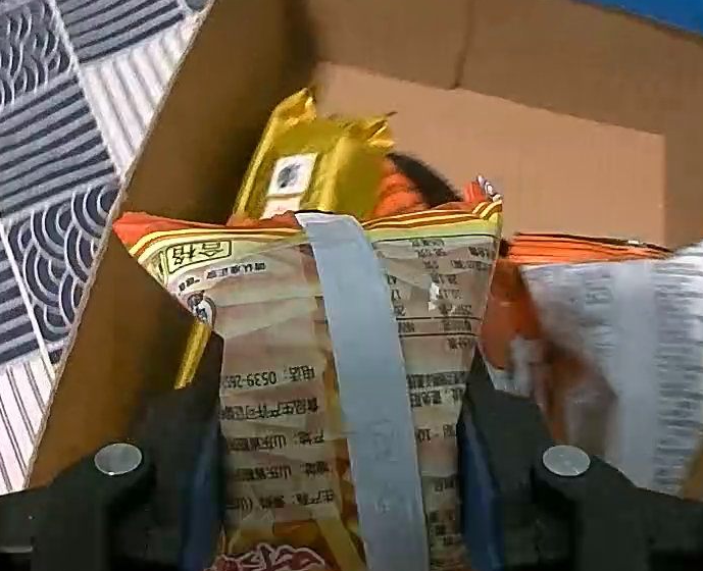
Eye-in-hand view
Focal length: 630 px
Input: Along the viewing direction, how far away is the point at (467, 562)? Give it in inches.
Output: About 3.6 inches
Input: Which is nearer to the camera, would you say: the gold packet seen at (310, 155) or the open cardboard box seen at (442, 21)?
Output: The gold packet
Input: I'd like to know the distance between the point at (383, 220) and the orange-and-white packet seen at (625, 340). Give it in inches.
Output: About 4.3 inches
